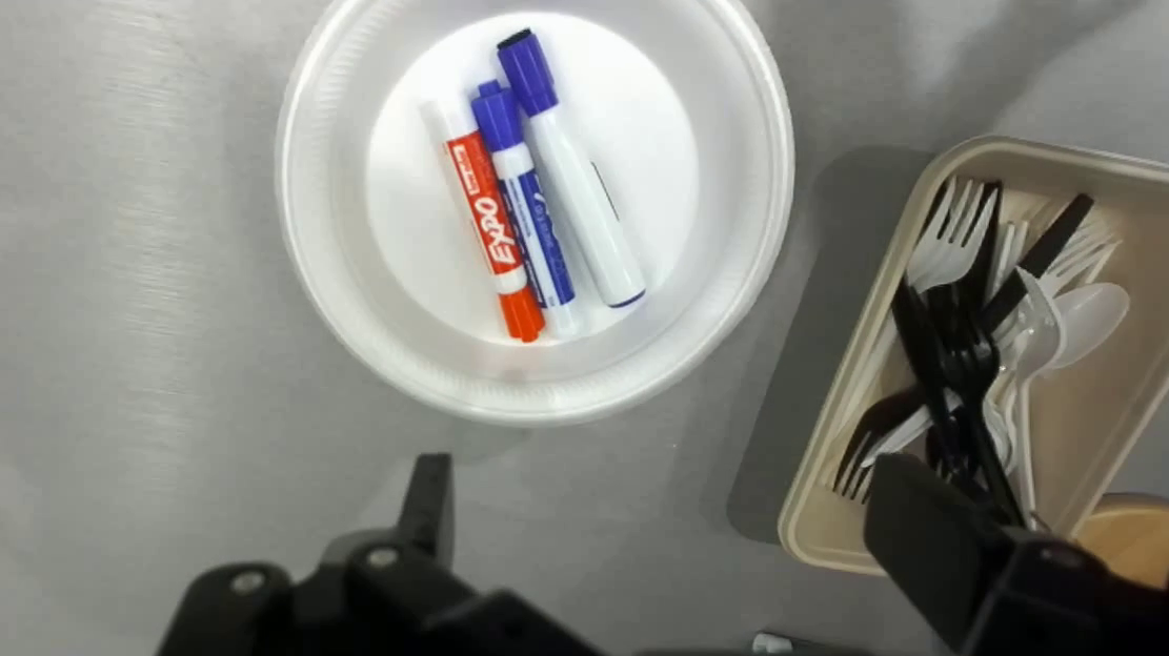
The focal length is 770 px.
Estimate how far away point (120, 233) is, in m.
0.370
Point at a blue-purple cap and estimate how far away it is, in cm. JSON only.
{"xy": [529, 74], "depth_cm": 32.3}
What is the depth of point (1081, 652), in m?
0.088
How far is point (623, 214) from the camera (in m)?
0.362
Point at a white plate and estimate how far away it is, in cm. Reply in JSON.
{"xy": [526, 394], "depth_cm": 38.5}
